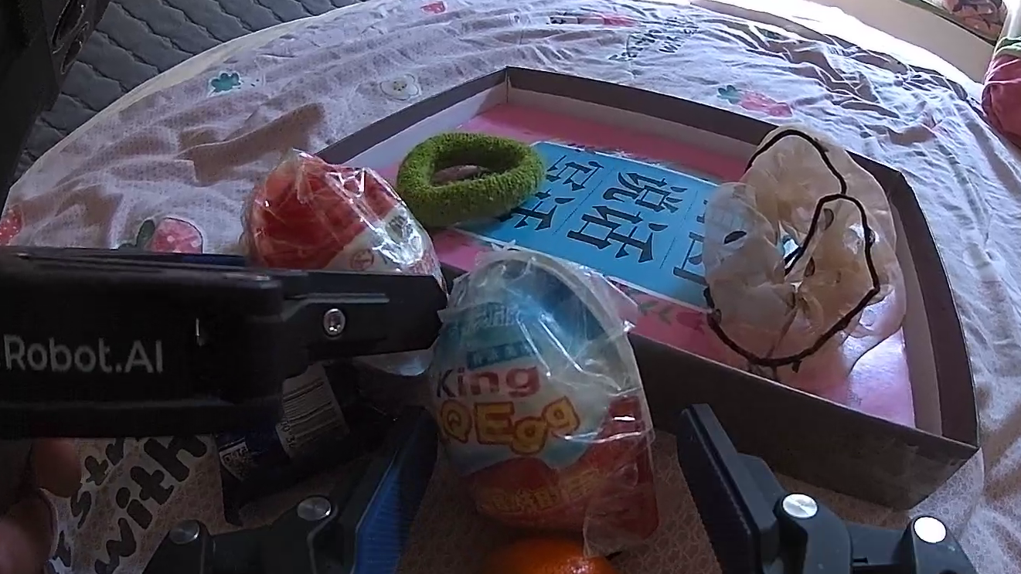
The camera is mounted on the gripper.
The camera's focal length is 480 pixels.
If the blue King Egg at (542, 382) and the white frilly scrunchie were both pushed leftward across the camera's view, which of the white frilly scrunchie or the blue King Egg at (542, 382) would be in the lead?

the blue King Egg

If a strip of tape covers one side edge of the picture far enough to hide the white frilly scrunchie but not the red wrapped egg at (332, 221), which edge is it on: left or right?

right

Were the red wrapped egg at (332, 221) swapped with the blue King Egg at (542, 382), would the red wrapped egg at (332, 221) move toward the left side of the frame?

no

